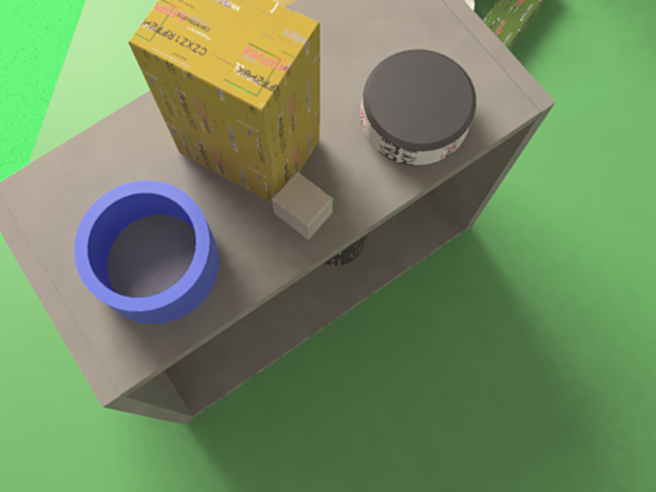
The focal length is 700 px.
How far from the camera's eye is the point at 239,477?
2.568 feet

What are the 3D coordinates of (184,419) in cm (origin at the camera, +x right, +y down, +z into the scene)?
(-15.8, 19.1, 76.7)

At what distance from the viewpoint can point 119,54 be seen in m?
0.934

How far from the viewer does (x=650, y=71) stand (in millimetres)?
933

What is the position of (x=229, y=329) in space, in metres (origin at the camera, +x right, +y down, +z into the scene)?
(-0.115, 0.098, 0.815)

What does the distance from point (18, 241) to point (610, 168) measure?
70.0 cm

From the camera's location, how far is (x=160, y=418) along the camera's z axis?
67.0 centimetres

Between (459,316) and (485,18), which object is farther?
(485,18)

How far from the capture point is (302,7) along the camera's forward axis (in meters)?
0.589

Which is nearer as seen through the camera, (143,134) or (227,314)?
(227,314)

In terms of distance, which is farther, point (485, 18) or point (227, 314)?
point (485, 18)

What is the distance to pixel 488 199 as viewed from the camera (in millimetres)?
771

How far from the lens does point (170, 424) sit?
0.798 m

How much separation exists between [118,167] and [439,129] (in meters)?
0.249

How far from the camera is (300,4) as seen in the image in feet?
1.934

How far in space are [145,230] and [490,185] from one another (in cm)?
36.2

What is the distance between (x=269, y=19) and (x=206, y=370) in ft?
1.622
